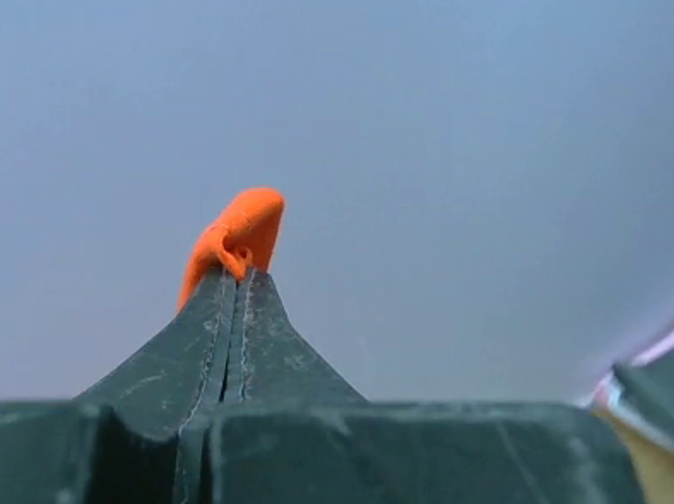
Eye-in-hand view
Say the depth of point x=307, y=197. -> I'd say 57.7 centimeters.
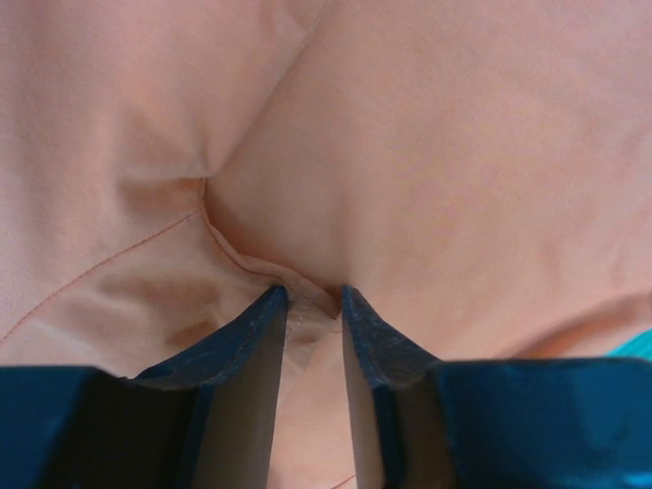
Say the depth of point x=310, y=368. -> I'd say 17.2 centimeters.
